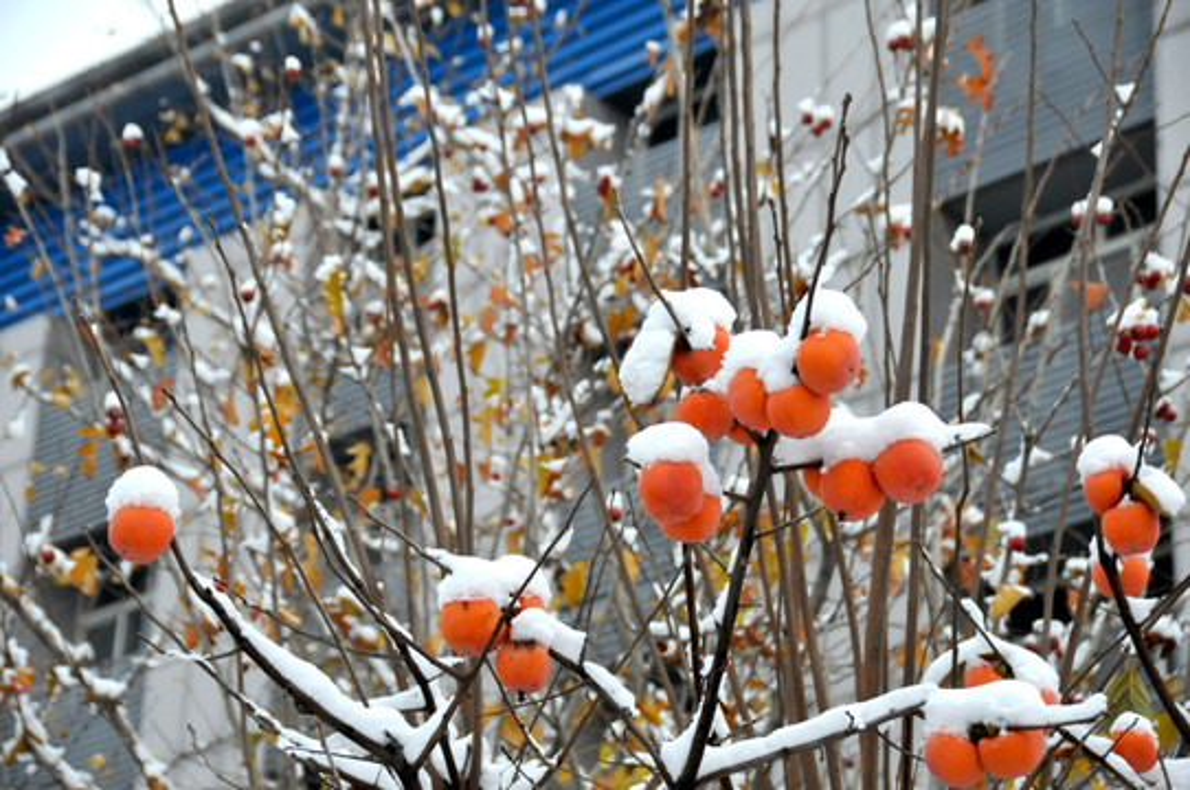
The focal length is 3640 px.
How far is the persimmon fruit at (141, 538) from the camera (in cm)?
366.1
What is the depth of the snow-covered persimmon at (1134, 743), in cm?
386.3
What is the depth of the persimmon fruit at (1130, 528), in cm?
368.5
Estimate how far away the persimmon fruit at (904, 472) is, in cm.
347.4
